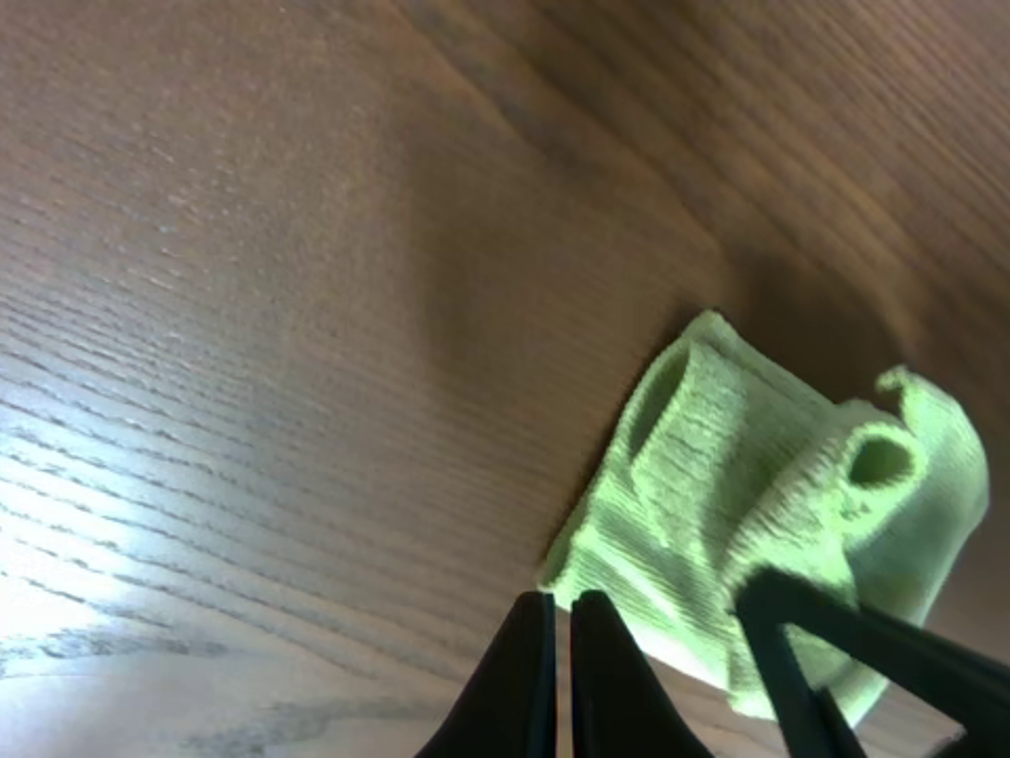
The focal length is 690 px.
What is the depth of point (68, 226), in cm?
17.8
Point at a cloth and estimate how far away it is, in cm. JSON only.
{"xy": [806, 472], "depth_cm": 17.6}
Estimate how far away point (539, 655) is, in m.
0.073
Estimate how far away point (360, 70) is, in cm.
19.8
